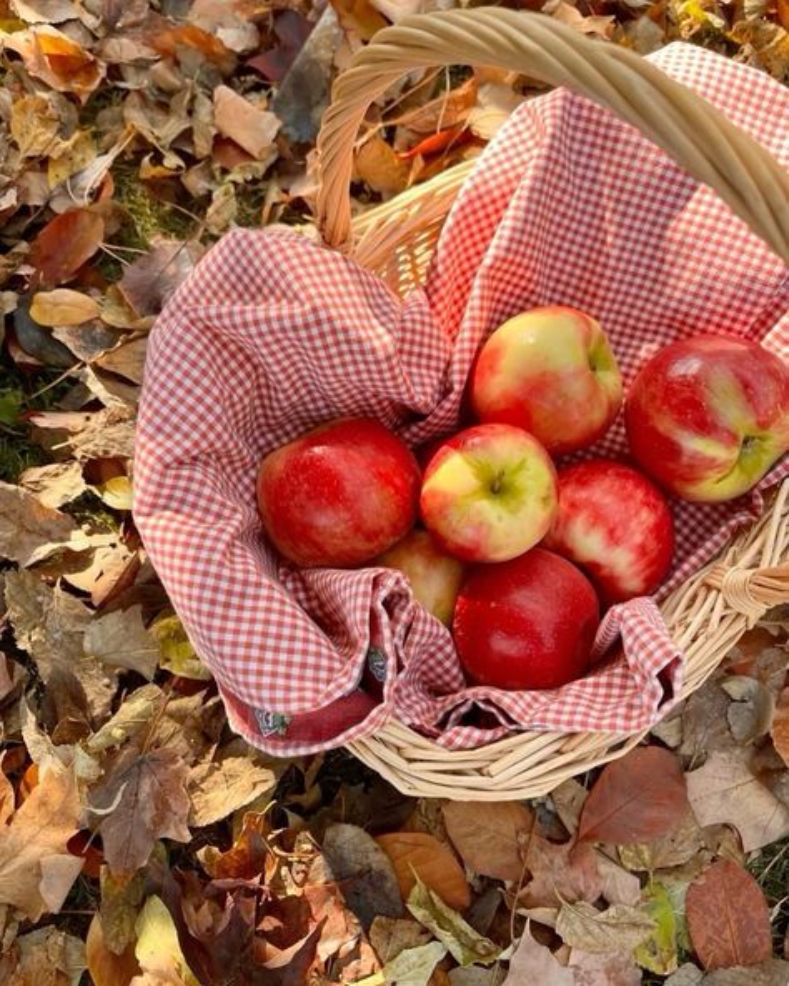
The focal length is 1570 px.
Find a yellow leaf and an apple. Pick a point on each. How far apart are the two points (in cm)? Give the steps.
Yellow leaf: pixel (426, 866), depth: about 84.6 cm
Apple: pixel (338, 493), depth: about 78.5 cm
Gap across the image: about 20.5 cm
Depth gap = 84.6 - 78.5 = 6.1 cm
Total distance = sqrt(gap across the image^2 + depth gap^2) = sqrt(20.5^2 + 6.1^2) = 21.4 cm
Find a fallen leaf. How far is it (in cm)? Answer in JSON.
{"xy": [57, 637], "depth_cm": 87.7}
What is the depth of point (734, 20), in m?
1.015
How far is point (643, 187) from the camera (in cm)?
84.9
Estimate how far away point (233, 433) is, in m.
0.816
